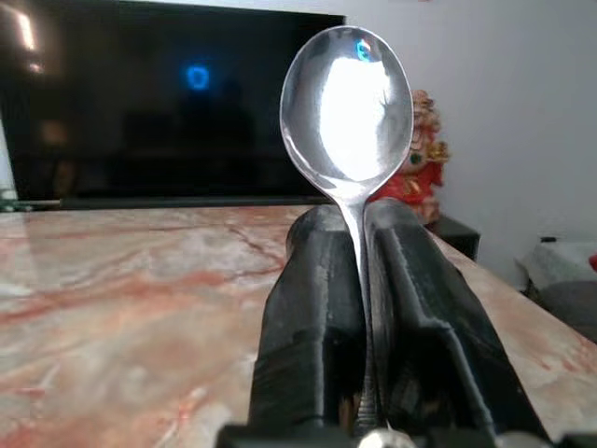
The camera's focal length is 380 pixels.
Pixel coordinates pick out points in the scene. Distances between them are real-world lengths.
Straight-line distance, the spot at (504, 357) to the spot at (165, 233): 70.0cm.
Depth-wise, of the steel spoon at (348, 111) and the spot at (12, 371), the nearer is the steel spoon at (348, 111).
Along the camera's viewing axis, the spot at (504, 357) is 6.6cm out.
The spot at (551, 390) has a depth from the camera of 32.1cm.
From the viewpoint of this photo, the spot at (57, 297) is 46.1cm away.
